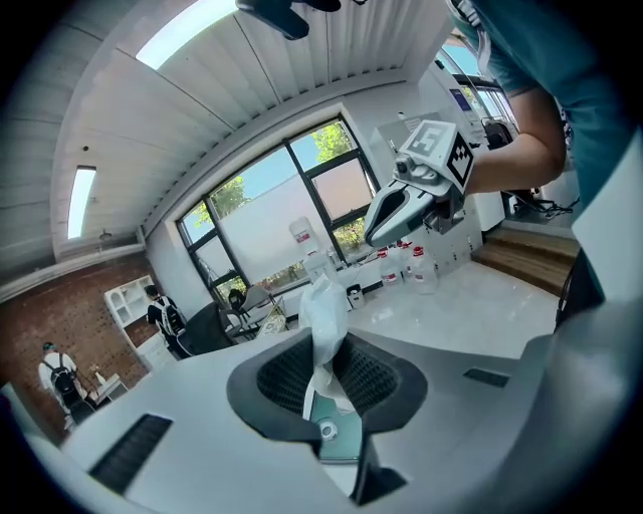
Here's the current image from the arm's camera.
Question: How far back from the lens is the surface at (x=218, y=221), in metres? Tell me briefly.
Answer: Depth: 2.60 m.

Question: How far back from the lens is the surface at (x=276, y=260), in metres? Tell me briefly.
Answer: Depth: 2.72 m.

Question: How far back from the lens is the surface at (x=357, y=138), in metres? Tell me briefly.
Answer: Depth: 2.09 m.

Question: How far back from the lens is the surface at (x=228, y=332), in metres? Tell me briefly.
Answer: Depth: 2.11 m.

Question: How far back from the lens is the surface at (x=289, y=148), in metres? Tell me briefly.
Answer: Depth: 2.24 m.

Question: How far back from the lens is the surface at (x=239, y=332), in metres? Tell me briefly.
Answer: Depth: 2.60 m.

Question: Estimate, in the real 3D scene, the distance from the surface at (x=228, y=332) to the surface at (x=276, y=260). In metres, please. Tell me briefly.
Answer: About 1.51 m apart.

